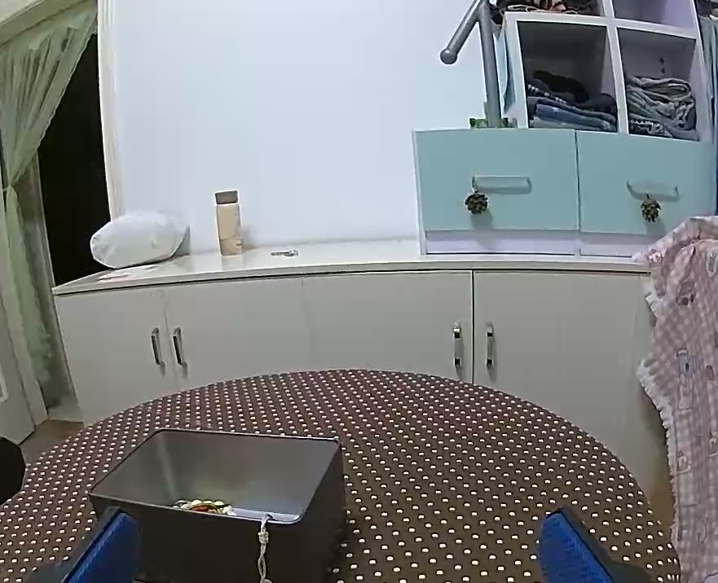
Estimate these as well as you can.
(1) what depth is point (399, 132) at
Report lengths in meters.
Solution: 1.45 m
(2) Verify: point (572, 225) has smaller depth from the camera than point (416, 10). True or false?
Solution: True
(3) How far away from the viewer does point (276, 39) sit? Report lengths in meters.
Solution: 1.46 m
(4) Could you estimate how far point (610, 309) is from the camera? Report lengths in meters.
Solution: 0.99 m
